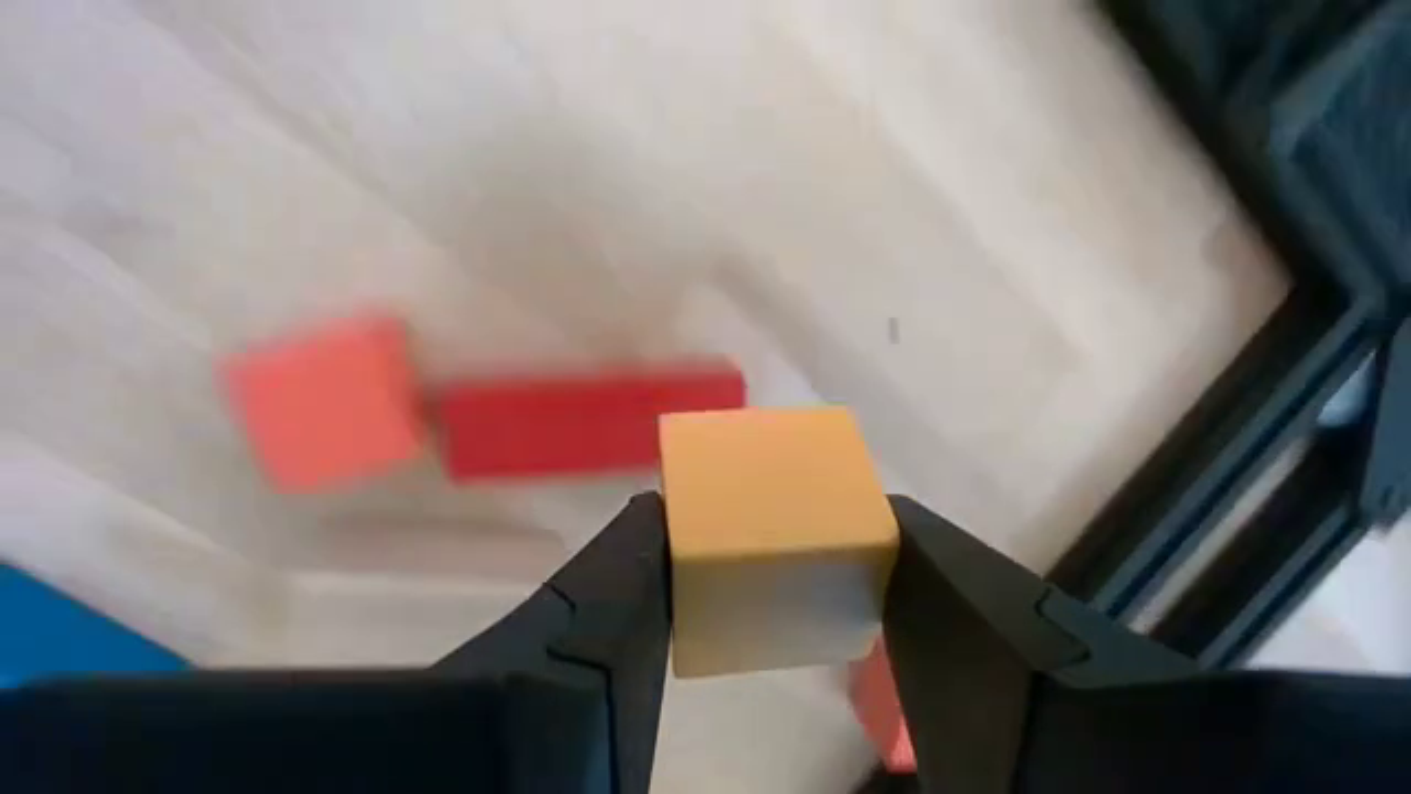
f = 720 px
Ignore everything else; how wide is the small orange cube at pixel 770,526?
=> About 2.9 centimetres
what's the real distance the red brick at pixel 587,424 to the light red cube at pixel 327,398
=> About 5.8 centimetres
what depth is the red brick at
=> About 17.7 centimetres
